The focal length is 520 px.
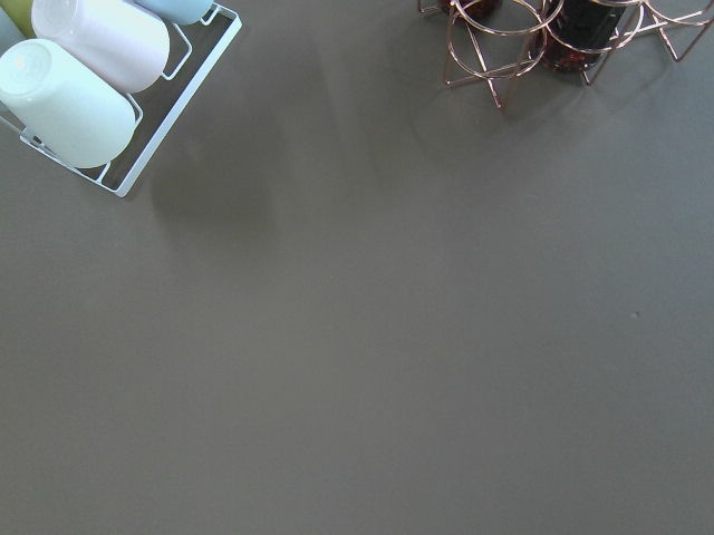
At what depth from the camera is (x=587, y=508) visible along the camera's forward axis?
415mm

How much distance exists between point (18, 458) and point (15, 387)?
6.4 centimetres

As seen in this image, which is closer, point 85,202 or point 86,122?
point 86,122

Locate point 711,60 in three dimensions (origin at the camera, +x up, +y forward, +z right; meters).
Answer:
(0.203, 0.498, 0.342)

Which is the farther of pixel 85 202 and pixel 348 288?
pixel 85 202

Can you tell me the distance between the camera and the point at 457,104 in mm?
510

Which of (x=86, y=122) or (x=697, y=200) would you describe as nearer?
(x=86, y=122)

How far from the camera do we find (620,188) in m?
0.47

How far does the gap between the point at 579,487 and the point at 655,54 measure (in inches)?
16.22

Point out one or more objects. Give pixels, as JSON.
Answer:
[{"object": "white wire rack", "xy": [179, 113]}]

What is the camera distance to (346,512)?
0.43 meters

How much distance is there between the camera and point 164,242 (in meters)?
0.50

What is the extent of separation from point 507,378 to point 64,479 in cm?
39.8

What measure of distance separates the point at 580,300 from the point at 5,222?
0.56 m

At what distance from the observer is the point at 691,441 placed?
0.42 metres

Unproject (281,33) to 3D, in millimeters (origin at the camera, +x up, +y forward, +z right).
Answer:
(250, 547, -80)

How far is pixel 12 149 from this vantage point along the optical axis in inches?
21.28

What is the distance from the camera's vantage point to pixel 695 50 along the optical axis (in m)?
0.50
